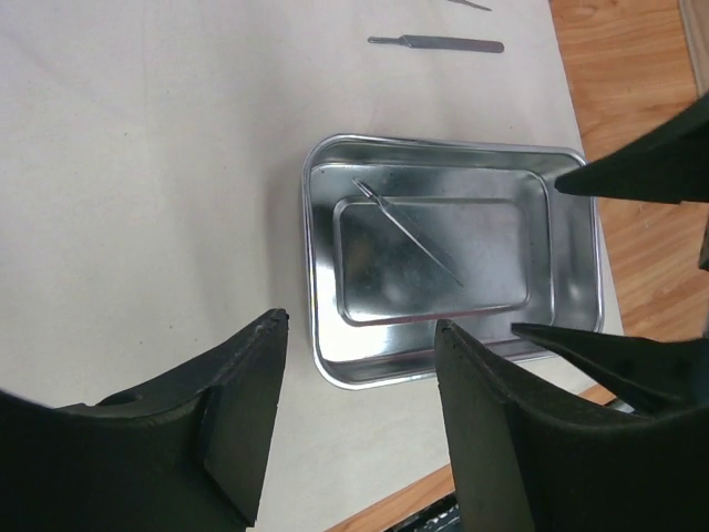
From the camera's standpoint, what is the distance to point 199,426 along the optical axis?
7.2 cm

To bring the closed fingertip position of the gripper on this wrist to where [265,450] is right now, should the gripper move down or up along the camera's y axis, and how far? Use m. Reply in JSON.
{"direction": "down", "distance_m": 0.033}

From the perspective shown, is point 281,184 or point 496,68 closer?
point 281,184

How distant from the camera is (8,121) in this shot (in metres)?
0.242

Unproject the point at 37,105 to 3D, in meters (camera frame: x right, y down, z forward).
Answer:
(-0.188, -0.095, 0.247)

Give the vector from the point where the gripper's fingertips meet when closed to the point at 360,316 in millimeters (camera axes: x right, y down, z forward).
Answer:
(0, 15, 166)

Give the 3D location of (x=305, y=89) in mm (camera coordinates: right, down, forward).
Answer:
(-40, -128, 304)

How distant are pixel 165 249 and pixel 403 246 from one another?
0.544 ft

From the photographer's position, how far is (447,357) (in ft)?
0.413

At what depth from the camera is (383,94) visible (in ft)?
1.069

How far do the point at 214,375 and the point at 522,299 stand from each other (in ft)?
1.066

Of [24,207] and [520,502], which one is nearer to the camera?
[520,502]

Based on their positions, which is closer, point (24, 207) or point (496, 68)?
point (24, 207)

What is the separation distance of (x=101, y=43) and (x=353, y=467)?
323mm

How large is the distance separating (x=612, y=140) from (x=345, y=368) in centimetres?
33.9

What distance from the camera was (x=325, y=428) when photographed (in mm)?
304

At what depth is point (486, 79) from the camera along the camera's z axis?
0.359 metres

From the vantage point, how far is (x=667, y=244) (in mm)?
439

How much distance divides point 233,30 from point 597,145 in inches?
13.21

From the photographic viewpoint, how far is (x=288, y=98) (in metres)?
0.300

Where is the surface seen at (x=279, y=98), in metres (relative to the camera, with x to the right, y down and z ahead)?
(-0.056, -0.119, 0.298)

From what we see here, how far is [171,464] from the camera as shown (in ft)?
0.201

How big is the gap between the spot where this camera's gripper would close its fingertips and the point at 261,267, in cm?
15.8

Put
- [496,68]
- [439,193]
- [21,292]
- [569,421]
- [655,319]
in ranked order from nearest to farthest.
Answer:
[569,421] < [21,292] < [439,193] < [496,68] < [655,319]

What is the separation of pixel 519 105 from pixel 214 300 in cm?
29.6

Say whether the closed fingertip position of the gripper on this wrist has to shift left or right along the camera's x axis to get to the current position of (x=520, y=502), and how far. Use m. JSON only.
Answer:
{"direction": "right", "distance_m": 0.026}

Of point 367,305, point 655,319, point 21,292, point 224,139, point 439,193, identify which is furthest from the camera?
point 655,319
